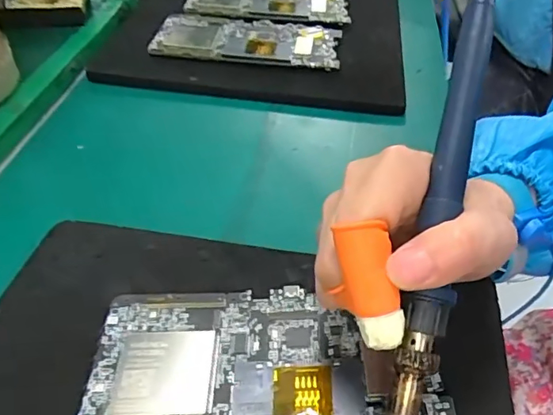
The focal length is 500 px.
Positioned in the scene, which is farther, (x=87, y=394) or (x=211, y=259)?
(x=211, y=259)

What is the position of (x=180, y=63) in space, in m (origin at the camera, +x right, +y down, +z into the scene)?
(-0.073, -0.115, 0.427)

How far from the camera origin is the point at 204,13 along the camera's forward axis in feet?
1.595

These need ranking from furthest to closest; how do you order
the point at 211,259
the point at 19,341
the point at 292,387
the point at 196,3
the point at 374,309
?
the point at 196,3 → the point at 211,259 → the point at 19,341 → the point at 292,387 → the point at 374,309

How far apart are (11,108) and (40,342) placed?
0.635 ft

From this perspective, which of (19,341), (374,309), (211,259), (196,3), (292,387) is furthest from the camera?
(196,3)

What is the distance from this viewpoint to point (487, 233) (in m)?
0.169

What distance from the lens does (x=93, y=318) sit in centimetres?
25.4

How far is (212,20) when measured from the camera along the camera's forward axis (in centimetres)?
47.5

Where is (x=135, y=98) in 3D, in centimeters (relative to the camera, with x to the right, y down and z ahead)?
(-10.6, -8.4, 41.7)

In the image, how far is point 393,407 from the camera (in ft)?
0.572

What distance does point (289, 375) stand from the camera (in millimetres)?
220

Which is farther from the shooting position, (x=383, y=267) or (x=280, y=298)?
(x=280, y=298)

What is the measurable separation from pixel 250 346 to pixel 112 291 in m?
0.079

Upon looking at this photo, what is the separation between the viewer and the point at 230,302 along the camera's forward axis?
0.832 ft

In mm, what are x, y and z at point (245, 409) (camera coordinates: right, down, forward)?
(-11, 84, 210)

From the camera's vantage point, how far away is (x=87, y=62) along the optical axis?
0.422 m

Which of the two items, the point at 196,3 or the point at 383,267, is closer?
the point at 383,267

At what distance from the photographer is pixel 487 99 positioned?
0.840 m

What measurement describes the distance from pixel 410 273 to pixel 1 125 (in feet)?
1.004

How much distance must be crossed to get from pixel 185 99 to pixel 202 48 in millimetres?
50

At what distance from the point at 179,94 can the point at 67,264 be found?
0.597 feet

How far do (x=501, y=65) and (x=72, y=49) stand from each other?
696 millimetres
